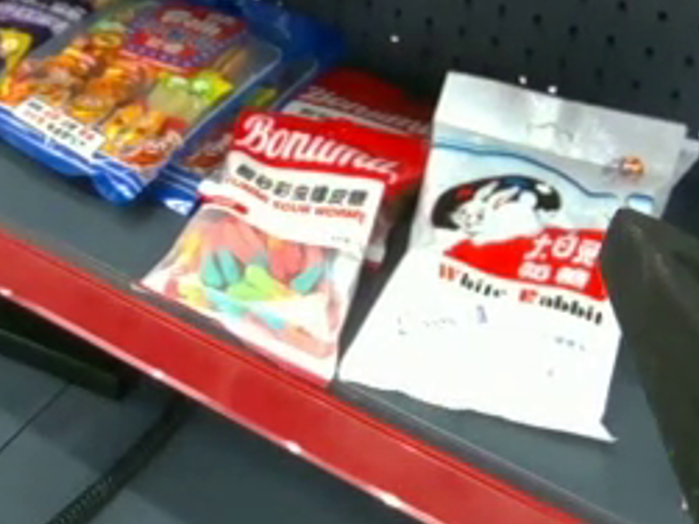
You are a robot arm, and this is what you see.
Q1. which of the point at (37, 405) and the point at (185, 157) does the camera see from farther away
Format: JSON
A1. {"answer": "point at (37, 405)"}

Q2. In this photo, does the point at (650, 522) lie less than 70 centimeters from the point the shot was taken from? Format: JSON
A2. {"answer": true}

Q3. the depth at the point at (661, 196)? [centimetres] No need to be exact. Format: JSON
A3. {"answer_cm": 57}

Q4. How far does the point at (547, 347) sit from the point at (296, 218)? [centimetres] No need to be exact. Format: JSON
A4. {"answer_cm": 16}

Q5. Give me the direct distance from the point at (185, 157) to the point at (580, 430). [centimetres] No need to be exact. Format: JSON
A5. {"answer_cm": 30}

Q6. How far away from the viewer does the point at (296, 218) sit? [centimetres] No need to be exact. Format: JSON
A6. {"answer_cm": 55}

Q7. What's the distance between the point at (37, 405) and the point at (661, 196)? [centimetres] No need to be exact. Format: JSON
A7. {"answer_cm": 67}

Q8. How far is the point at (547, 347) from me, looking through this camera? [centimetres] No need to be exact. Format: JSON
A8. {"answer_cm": 51}

